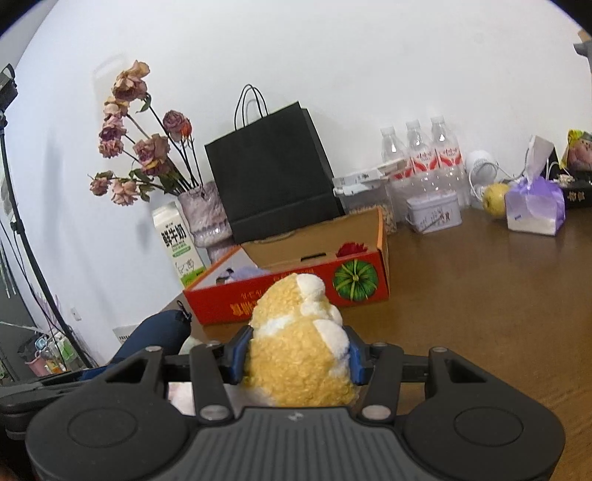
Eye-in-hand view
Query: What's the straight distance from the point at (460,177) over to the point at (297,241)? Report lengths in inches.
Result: 16.0 inches
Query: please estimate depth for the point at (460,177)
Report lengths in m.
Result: 0.520 meters
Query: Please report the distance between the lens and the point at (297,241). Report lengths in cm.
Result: 59.8 centimeters
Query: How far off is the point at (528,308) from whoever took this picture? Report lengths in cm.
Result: 21.6 centimeters
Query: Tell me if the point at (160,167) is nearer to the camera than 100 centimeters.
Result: yes
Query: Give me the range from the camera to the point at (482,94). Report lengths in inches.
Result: 18.0 inches
